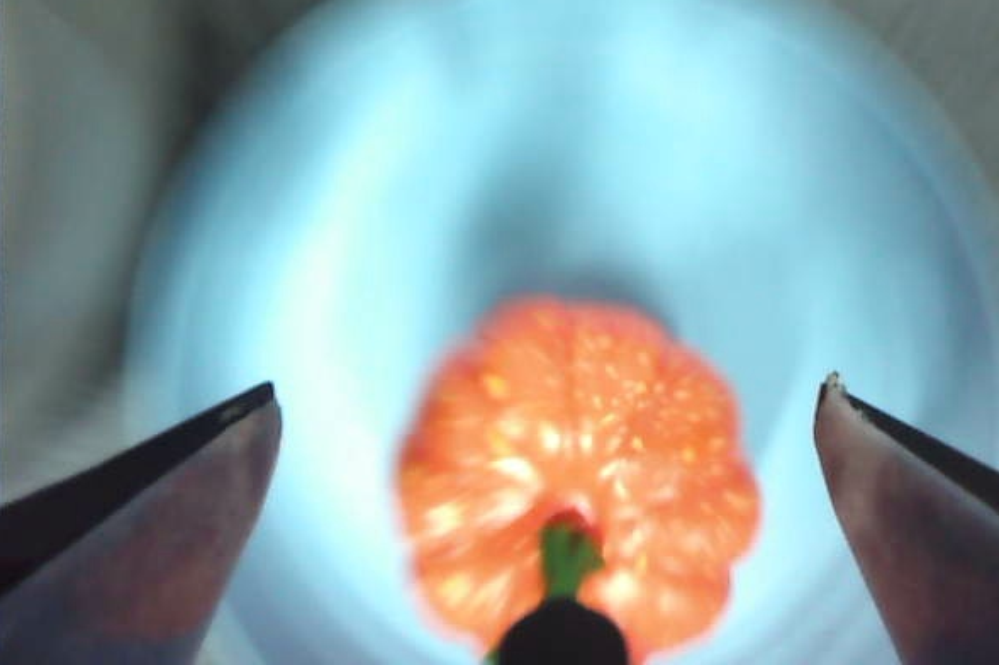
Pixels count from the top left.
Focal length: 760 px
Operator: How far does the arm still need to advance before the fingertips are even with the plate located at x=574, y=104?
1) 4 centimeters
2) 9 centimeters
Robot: 2
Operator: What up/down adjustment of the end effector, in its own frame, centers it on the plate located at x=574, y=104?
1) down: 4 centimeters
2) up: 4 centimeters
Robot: 2
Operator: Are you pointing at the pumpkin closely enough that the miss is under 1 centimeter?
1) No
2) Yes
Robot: 1
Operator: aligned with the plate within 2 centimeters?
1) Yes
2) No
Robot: 2
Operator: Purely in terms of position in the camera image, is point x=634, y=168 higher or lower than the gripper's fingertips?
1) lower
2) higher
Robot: 2
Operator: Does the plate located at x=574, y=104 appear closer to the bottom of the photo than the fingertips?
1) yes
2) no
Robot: 2
